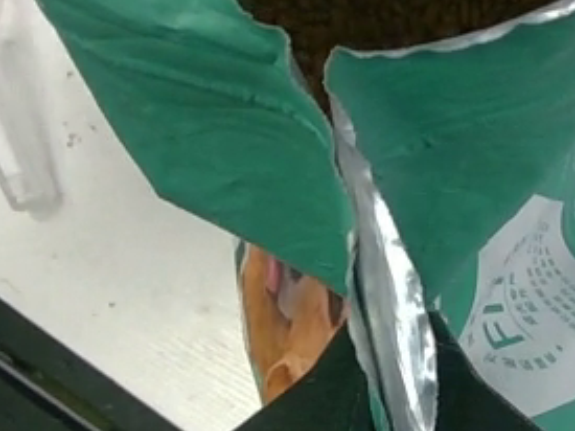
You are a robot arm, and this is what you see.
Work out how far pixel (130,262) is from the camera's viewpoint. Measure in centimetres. 51.6cm, roughly.
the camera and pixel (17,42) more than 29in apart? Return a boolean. false
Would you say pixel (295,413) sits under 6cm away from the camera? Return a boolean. false
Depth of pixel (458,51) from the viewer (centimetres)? Looks like 8.7cm.
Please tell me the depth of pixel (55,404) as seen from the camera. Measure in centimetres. It's roughly 52.6cm from the lens.
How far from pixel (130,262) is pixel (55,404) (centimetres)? Estimated: 9.9cm.
